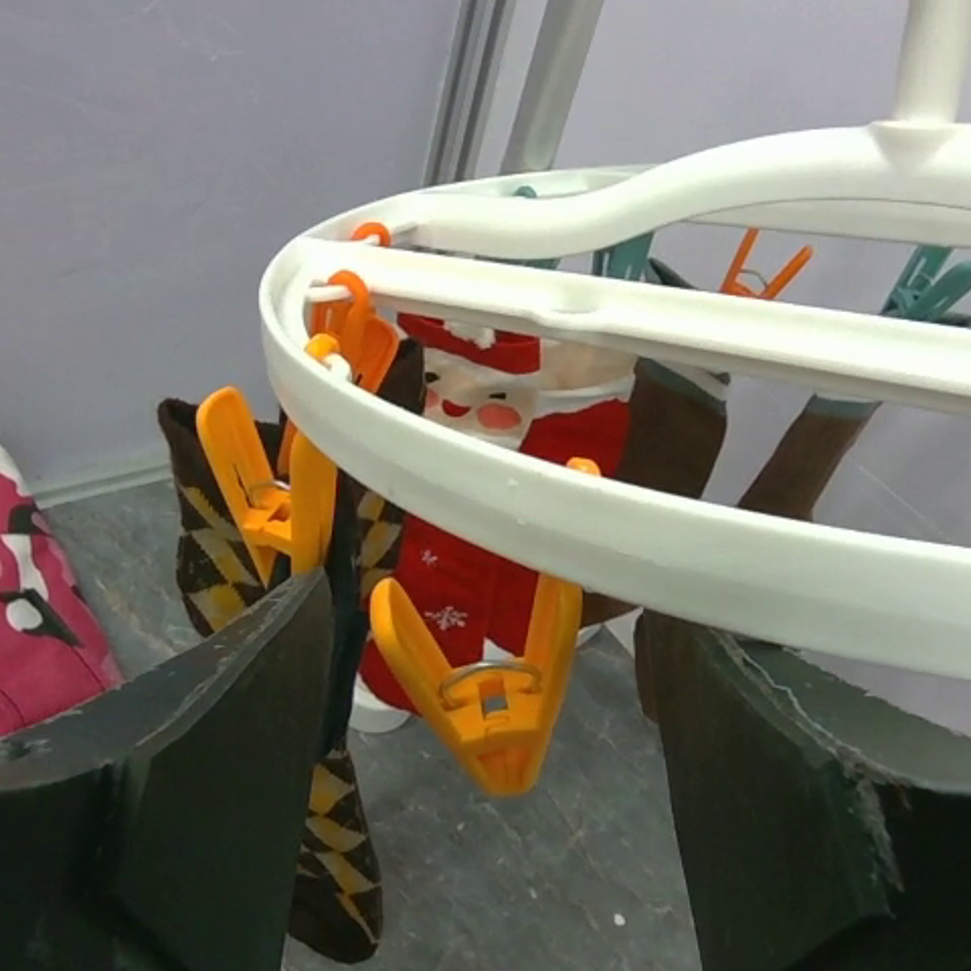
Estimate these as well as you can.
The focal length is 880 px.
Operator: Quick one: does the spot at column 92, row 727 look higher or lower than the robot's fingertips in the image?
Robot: lower
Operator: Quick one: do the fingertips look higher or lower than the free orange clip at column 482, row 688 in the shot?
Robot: higher
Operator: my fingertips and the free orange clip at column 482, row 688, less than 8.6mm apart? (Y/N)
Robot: N
